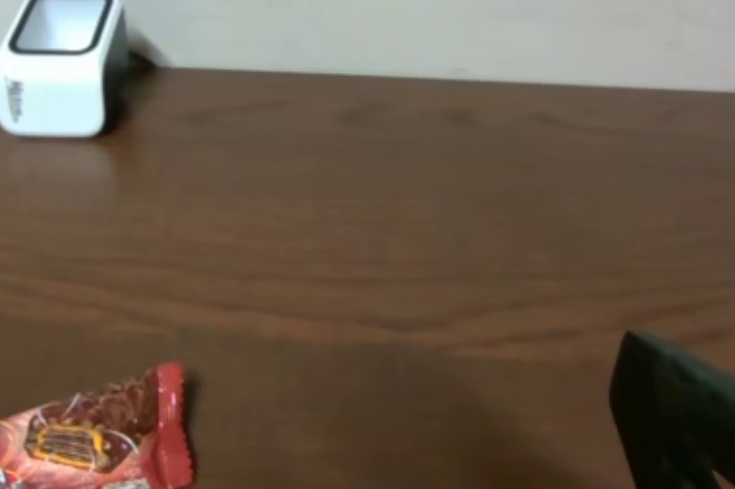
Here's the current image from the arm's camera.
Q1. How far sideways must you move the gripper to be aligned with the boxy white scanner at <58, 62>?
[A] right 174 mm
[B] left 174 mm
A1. [B] left 174 mm

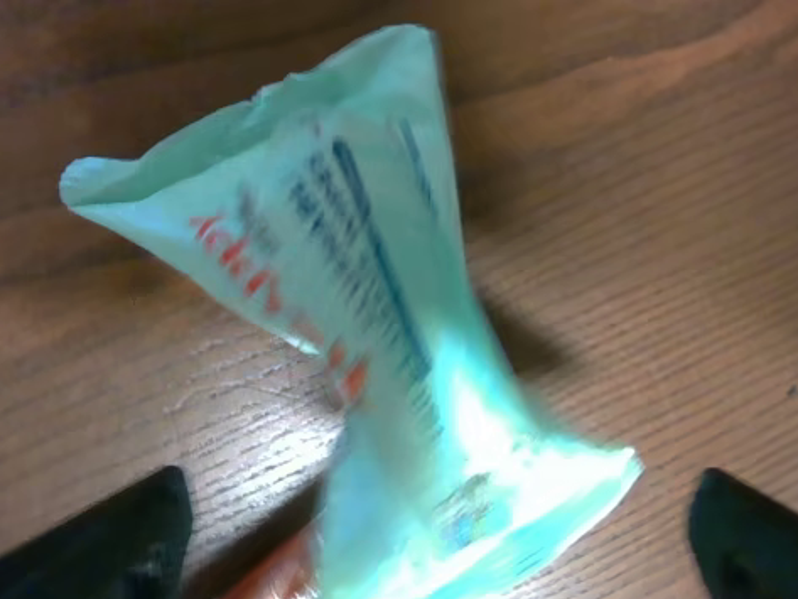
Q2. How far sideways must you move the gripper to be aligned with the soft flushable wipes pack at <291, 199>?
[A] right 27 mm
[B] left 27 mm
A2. [B] left 27 mm

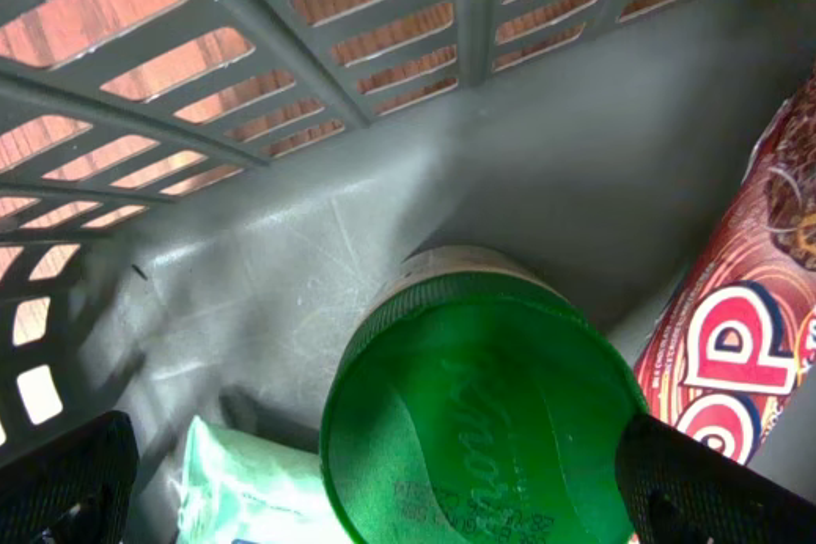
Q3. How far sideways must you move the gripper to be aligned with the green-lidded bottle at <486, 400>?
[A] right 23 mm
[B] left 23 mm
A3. [A] right 23 mm

